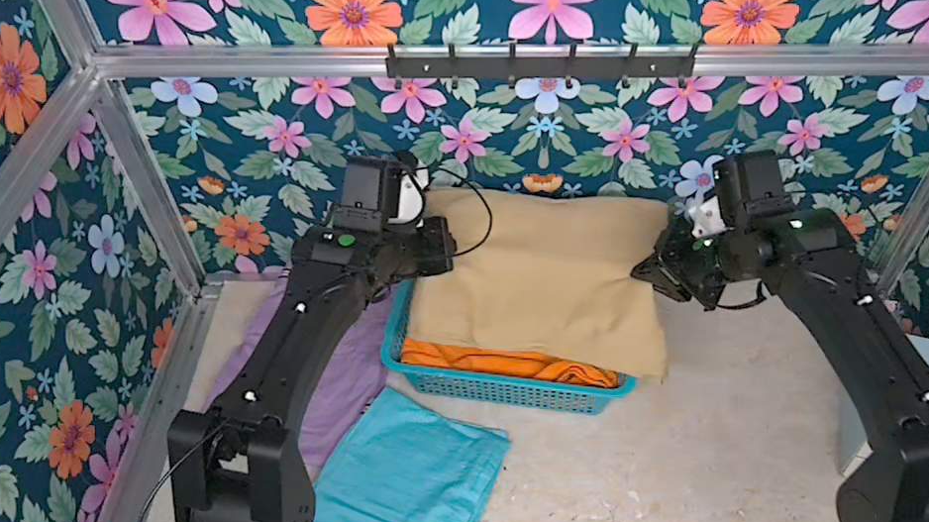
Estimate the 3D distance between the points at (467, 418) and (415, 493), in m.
0.145
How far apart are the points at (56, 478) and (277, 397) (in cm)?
54.6
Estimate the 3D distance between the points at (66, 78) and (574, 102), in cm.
66.4
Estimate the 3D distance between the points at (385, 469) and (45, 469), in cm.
41.8
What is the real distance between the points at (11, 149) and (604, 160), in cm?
76.6
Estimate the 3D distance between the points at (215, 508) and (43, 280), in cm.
51.7
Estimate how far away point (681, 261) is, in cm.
80.9
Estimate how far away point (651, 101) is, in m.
1.026
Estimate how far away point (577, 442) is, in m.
1.035
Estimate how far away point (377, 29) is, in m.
0.938
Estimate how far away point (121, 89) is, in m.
0.994
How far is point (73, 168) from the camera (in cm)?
95.7
